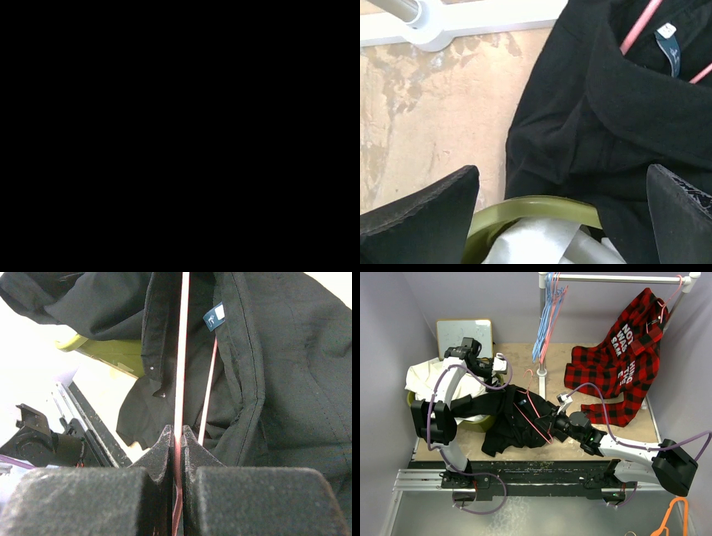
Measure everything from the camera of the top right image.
the collar at (684,110) left or right of hand = right
forward reach from the gripper tips to the collar at (684,110) = 0.03 m
